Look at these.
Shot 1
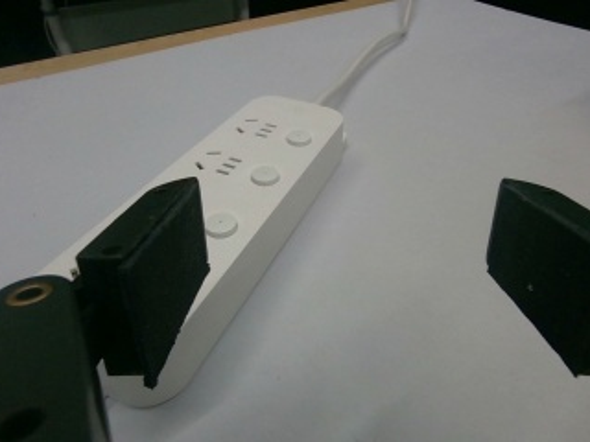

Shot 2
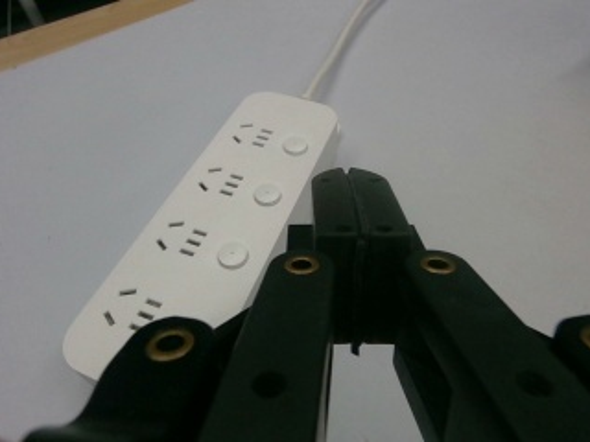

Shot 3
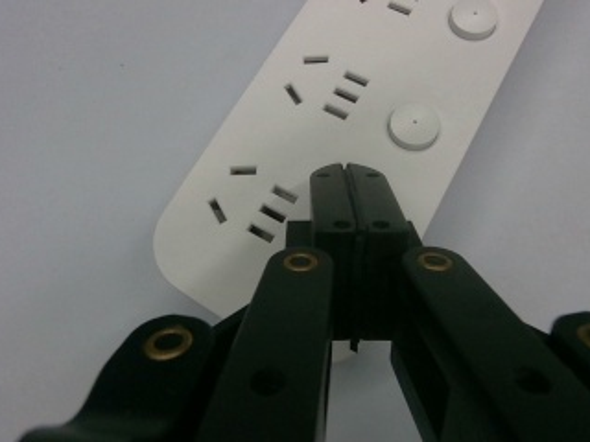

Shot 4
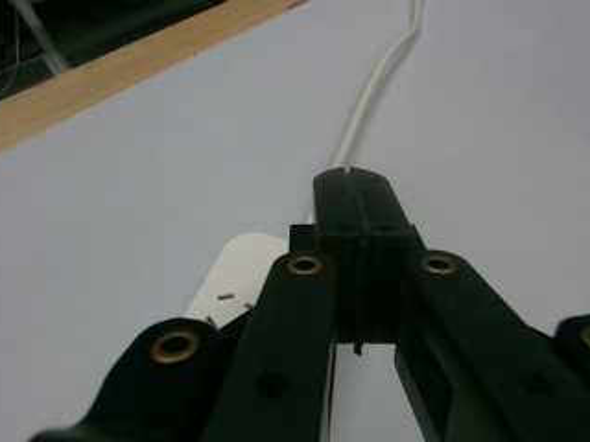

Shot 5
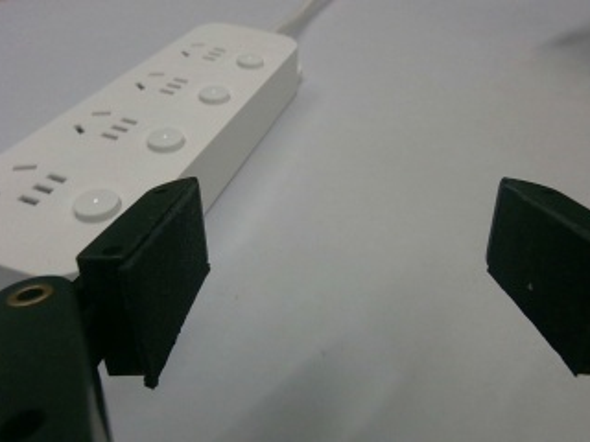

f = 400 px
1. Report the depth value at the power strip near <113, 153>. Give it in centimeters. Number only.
16.1
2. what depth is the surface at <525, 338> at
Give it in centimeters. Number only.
14.3
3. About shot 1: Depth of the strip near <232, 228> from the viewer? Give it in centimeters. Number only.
18.2
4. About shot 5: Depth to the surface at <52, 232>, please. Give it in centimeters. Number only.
13.1
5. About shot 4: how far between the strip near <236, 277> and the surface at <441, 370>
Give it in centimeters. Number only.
14.2
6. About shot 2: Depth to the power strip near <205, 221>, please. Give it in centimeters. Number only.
21.3
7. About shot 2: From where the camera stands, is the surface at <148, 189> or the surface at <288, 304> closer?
surface at <288, 304>
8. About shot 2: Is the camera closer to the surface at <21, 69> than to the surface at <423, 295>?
Nope
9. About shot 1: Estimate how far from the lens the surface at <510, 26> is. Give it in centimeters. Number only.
52.3
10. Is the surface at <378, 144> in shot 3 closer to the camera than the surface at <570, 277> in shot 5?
Nope
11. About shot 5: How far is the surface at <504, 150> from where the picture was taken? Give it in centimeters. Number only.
23.2
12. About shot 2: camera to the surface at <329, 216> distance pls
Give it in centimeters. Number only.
9.2
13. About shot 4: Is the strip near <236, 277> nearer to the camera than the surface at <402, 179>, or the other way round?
strip near <236, 277>
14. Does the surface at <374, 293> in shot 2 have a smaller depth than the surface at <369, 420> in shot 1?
Yep
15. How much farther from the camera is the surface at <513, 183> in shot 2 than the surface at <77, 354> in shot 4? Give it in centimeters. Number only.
5.2
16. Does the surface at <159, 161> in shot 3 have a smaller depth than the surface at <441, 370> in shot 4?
Nope
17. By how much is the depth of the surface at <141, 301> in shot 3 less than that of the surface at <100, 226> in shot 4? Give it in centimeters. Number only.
11.9
